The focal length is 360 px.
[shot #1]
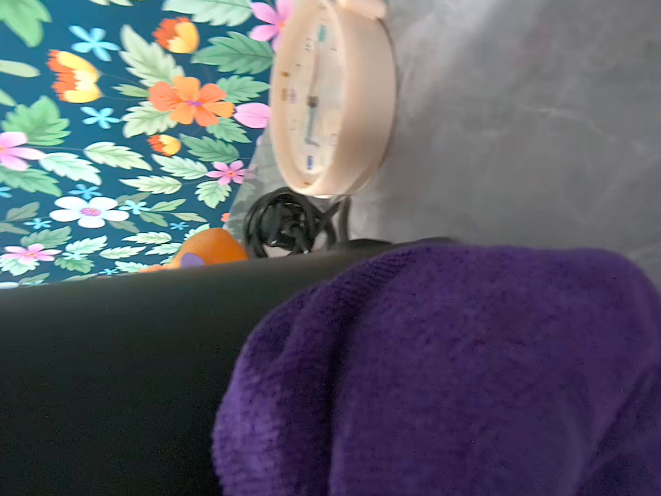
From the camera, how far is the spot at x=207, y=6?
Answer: about 0.338 meters
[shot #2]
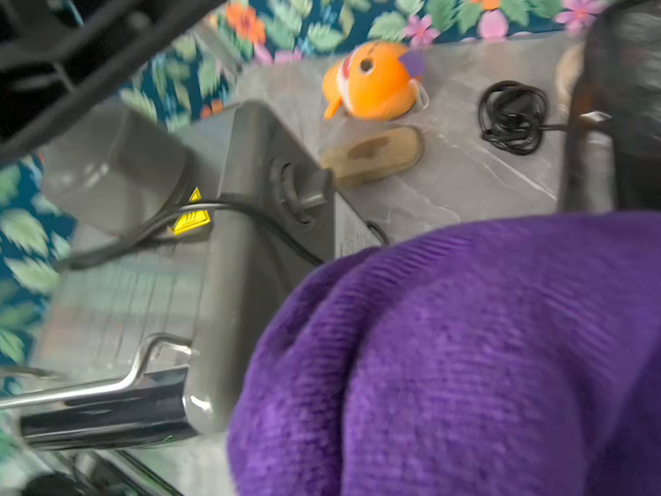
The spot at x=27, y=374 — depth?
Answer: about 0.239 meters
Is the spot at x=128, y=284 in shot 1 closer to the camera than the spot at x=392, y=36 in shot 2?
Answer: yes
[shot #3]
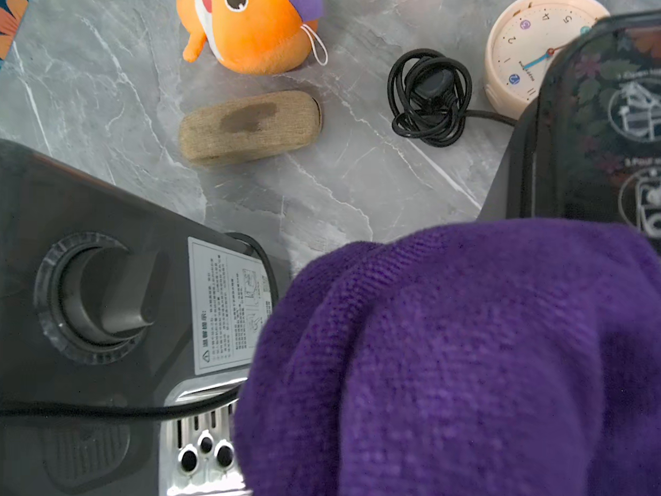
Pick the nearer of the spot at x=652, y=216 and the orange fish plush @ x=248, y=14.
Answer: the spot at x=652, y=216
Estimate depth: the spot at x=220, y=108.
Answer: about 0.426 meters
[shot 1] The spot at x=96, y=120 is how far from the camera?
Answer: about 0.441 meters
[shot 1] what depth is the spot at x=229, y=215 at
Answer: about 0.660 meters
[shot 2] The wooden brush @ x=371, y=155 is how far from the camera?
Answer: about 0.515 meters
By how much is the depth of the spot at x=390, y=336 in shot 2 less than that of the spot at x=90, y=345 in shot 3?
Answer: 0.110 meters
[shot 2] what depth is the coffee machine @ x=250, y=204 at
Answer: about 0.231 meters
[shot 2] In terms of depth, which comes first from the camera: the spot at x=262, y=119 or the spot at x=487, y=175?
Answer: the spot at x=262, y=119
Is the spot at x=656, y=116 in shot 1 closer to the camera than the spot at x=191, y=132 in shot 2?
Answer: yes
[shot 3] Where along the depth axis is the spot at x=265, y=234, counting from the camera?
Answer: about 0.421 meters
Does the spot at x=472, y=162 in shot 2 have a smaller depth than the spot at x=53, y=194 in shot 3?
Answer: no
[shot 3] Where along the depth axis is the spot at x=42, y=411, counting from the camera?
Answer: about 0.143 meters
